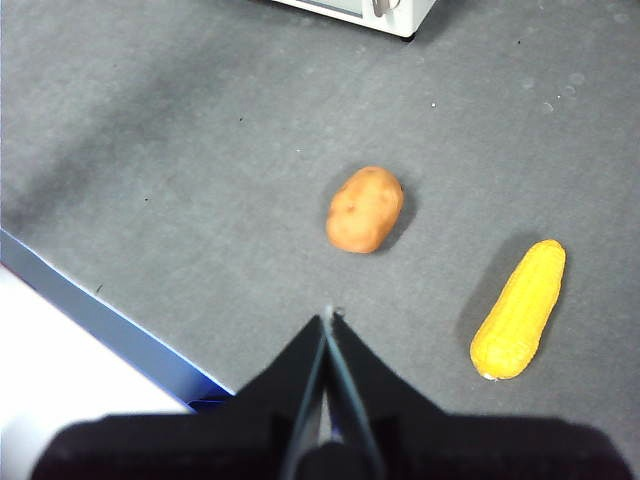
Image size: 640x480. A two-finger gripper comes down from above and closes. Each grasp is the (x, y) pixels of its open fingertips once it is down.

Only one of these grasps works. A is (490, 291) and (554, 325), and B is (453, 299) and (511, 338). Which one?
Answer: A

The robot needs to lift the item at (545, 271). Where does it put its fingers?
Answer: [[486, 291], [555, 331]]

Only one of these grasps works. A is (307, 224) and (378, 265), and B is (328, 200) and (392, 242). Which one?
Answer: B

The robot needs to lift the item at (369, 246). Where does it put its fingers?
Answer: [[321, 223], [410, 200]]

